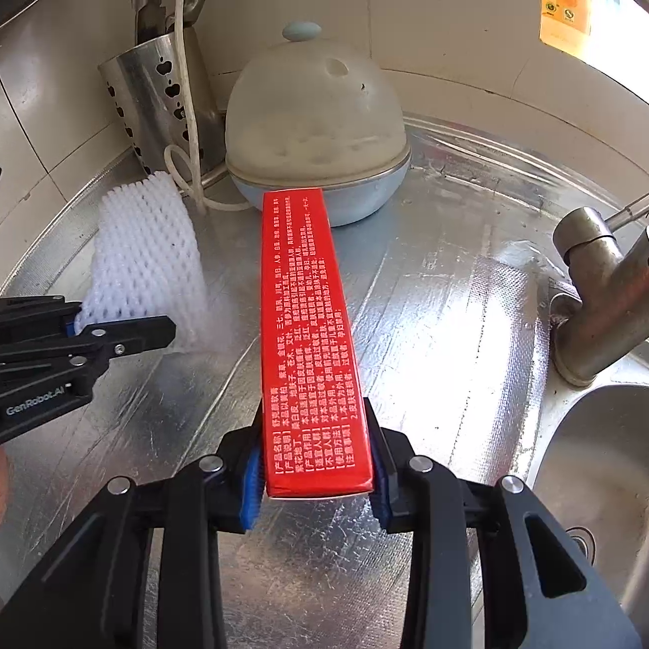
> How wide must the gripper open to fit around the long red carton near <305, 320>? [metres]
0.029
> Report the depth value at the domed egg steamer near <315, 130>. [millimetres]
152
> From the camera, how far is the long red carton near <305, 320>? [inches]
4.1
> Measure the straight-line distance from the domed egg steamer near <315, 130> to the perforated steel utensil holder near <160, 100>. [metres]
0.161
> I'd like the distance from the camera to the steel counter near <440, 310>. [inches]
6.9
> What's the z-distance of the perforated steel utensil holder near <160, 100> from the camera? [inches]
7.4
